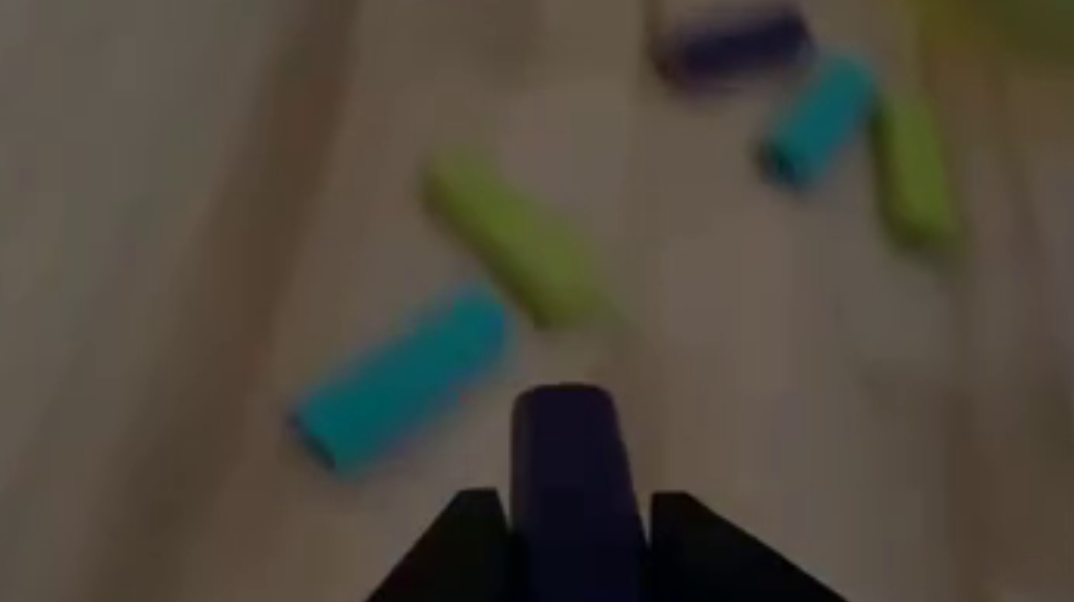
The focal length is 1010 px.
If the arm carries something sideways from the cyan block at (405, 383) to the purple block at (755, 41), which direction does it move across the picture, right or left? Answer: Right.
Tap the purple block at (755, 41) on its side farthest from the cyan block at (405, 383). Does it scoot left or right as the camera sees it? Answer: Left.
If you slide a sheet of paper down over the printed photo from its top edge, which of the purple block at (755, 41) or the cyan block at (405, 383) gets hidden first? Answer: The purple block.
